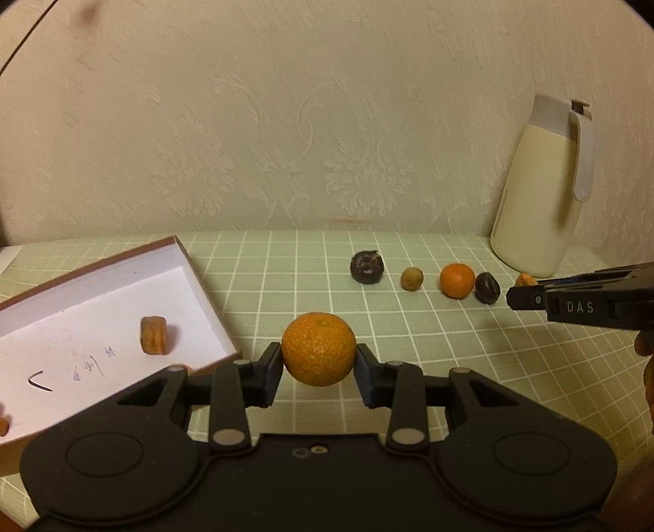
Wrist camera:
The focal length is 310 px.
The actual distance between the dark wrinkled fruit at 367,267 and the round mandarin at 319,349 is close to 22.1cm.
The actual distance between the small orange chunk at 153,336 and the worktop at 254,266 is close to 16.2cm.
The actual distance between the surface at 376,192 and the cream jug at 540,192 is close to 24.6cm.
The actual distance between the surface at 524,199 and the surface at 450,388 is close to 38.2cm.
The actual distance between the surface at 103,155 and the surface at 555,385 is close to 67.6cm.
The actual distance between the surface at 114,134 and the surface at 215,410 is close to 47.6cm.
